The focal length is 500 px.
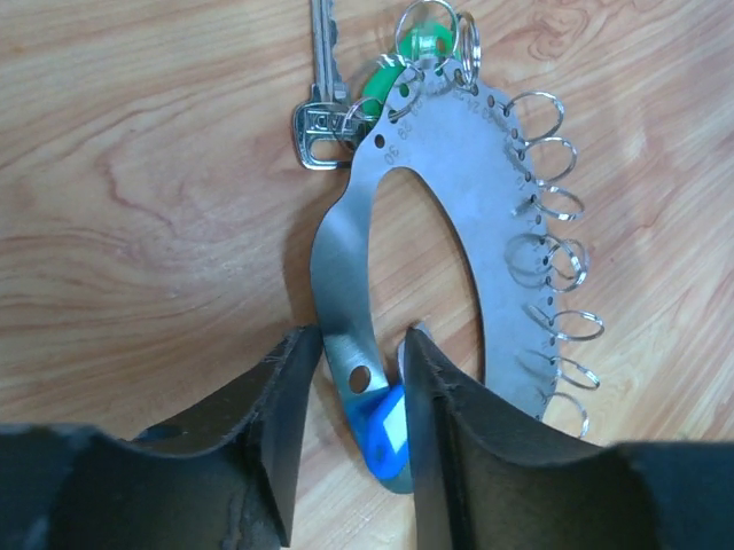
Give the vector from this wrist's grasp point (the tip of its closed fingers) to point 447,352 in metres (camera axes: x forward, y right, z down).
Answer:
(0.043, 0.035, 0.011)

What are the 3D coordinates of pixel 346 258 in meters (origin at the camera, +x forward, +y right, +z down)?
(0.155, -0.006, -0.005)

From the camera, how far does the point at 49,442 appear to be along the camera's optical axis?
0.033 meters

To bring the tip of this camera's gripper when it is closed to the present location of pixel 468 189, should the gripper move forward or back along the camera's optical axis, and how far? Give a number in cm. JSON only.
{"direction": "forward", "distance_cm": 3.5}

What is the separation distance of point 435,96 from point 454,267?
62 mm

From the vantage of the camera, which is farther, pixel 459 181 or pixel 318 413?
pixel 459 181

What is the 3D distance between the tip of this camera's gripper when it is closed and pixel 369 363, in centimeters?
1.7

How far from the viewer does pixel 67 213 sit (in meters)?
0.114

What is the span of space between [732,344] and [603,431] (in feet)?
0.561

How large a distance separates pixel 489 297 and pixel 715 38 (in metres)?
0.241

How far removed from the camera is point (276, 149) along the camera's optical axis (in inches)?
5.63

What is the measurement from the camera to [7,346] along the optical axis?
11.0 centimetres

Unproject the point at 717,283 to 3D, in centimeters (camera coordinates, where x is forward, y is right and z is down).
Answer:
(33.6, 23.7, 0.6)

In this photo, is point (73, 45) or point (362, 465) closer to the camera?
point (73, 45)

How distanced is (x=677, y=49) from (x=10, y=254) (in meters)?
0.321

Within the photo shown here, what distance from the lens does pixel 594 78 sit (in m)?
0.230

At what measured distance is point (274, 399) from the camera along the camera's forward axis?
0.308 ft

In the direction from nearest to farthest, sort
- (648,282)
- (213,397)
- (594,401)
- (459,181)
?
(213,397)
(459,181)
(594,401)
(648,282)

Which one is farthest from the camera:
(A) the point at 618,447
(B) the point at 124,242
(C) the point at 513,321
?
(C) the point at 513,321

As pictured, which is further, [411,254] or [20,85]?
[411,254]

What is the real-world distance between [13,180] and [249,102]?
0.061m

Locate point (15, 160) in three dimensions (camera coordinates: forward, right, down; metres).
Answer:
(0.108, -0.078, -0.025)

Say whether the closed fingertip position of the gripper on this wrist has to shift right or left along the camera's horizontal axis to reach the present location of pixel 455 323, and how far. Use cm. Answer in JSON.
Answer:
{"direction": "right", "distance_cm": 3.8}

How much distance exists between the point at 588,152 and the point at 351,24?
0.136m

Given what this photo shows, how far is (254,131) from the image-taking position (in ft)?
0.454

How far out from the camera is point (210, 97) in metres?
0.131

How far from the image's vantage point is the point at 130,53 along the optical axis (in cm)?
11.9
